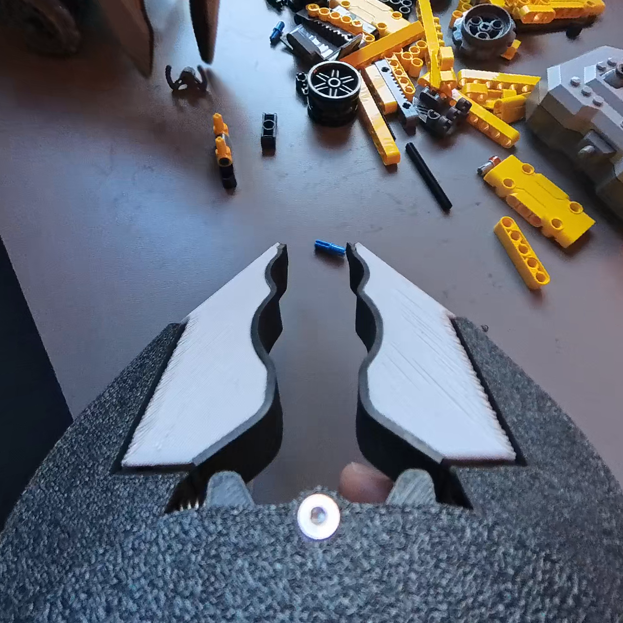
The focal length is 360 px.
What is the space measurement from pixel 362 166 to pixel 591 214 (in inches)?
5.07

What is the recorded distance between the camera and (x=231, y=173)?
18.9 centimetres

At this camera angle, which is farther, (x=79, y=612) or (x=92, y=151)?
(x=92, y=151)

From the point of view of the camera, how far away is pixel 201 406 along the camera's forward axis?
75 mm

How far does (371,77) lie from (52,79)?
0.642ft

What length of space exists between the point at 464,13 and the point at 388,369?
26.2 centimetres

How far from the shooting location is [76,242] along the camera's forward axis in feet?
0.592

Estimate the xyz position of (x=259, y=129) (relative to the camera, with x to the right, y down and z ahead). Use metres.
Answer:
(-0.030, -0.108, 0.206)

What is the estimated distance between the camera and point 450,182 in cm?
19.6

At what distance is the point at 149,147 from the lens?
200 millimetres

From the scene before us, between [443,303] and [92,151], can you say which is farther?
[92,151]

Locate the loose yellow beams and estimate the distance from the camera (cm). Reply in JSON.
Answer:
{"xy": [521, 253], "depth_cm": 17.4}

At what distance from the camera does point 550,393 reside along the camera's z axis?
160 millimetres

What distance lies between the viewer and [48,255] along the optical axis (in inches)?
7.02

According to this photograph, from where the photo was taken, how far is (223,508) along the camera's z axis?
55mm

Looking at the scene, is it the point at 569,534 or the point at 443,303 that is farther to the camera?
the point at 443,303

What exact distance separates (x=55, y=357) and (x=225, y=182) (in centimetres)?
11.3

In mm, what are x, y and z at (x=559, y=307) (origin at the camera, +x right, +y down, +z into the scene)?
(122, -3, 173)
